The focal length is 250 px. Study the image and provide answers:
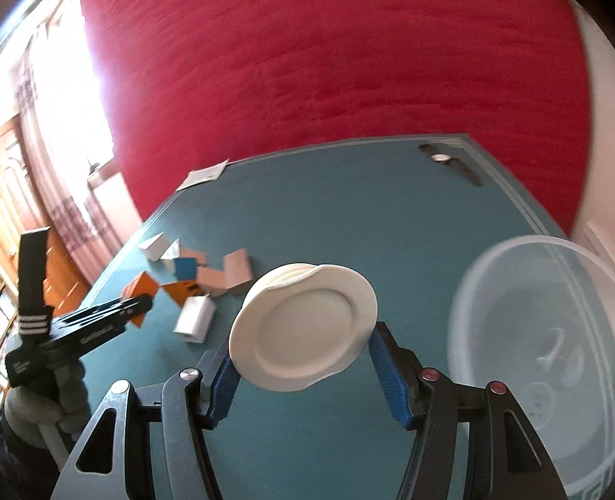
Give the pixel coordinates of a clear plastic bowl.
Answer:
[549, 350]

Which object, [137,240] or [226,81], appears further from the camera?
[226,81]

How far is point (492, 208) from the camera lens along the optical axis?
0.850 ft

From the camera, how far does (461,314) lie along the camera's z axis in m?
0.139

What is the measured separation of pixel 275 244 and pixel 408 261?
0.158 metres

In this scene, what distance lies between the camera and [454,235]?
241mm

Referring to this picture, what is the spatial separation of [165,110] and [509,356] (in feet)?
3.071

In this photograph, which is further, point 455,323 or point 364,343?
point 455,323

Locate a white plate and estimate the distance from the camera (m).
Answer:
(304, 325), 0.093 m

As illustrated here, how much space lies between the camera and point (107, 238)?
1586 mm

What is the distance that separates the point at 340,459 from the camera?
4.53 inches

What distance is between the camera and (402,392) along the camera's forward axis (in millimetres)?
65

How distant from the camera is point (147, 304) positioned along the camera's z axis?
0.701ft

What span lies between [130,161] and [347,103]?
834 mm

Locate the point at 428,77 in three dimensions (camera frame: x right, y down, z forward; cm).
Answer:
(27.7, -40.2, 42.0)

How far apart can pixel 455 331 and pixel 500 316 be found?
0.068 metres

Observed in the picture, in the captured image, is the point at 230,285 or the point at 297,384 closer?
the point at 297,384

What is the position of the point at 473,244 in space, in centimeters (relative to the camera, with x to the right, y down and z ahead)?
(17.8, -0.8, 22.5)

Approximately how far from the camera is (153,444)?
0.441 ft
